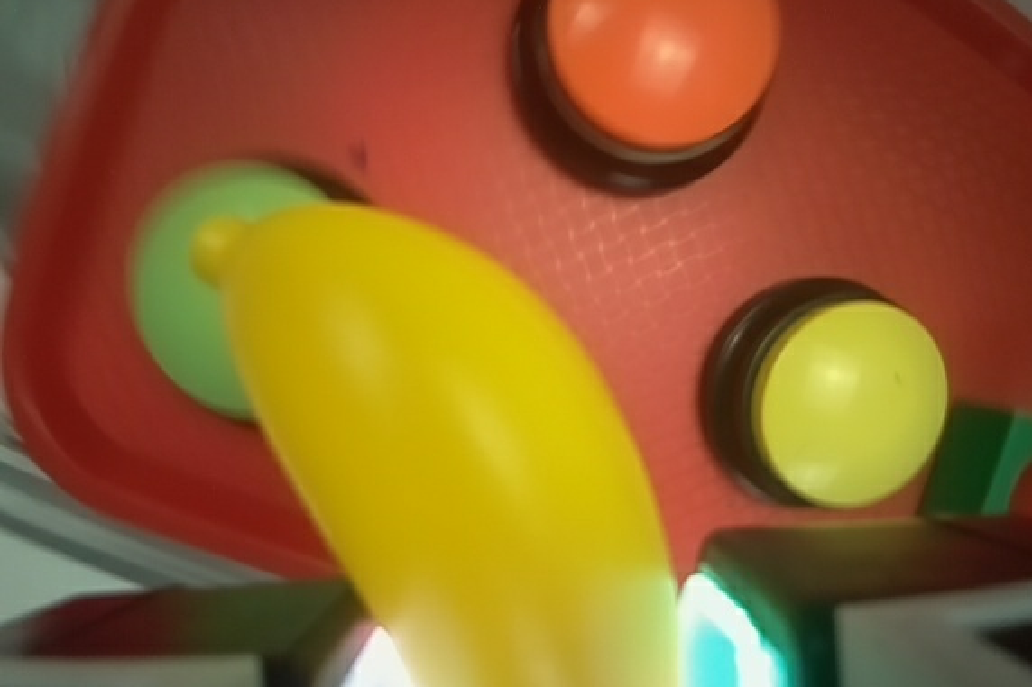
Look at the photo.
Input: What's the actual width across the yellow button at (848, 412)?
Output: Around 2.6 inches.
